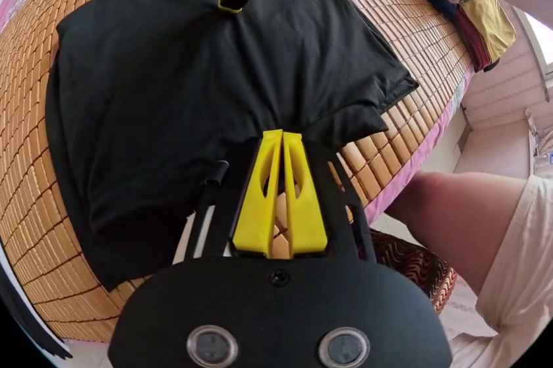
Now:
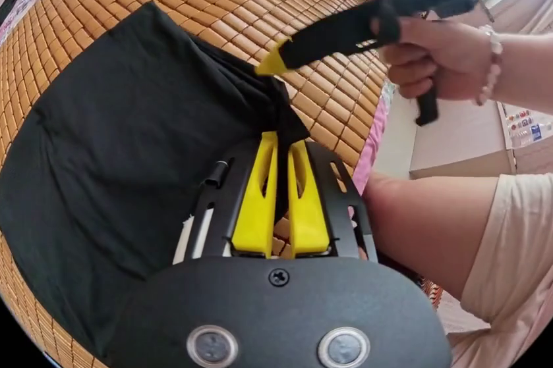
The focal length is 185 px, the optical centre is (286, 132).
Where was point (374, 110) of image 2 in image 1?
[442, 106]
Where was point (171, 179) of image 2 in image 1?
[313, 60]
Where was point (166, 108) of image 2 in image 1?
[320, 20]
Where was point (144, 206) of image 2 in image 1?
[283, 66]
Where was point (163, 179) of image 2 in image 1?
[307, 57]
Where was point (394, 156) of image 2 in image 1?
hidden
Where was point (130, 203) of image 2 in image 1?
[271, 58]
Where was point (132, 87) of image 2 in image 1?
out of view
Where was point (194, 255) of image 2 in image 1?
on the gripper
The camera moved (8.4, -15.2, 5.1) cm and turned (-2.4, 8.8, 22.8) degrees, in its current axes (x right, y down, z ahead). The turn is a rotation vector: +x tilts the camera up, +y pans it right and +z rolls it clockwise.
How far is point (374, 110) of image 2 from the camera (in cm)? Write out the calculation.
Same point in image 1: (442, 106)
Lens distortion: too large to triangulate
Estimated depth ≈ 31.5 cm
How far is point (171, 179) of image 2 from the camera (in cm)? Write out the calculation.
Same point in image 1: (313, 60)
Lens distortion: too large to triangulate
Estimated depth ≈ 17.4 cm
